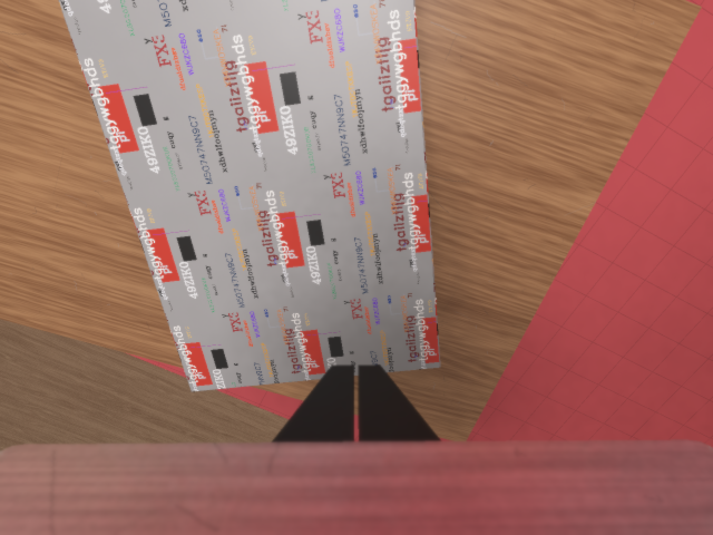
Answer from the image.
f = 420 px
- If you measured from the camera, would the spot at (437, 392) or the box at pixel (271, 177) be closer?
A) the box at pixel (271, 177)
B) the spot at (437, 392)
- A)
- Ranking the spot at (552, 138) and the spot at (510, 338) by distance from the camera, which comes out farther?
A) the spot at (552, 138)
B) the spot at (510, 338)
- B)
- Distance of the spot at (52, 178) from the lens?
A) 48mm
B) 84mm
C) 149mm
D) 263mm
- D)
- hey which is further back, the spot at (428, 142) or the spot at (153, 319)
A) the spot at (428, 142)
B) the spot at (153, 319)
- B)
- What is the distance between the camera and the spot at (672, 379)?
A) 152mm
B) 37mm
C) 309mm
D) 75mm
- C)
